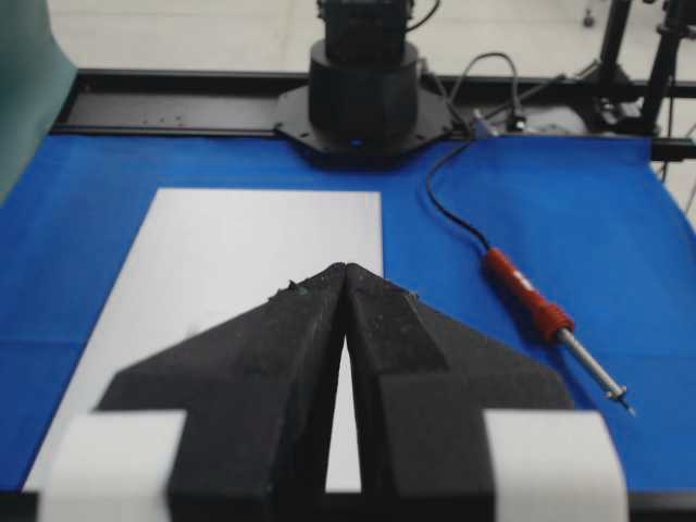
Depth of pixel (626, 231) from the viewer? 59.9 cm
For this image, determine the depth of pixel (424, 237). 59.3 cm
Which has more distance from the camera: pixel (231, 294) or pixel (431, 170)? pixel (431, 170)
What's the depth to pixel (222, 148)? 72.3 cm
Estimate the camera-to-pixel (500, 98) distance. 79.5 cm
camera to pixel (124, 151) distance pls 72.2 cm
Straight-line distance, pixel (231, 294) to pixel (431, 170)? 25.3 cm
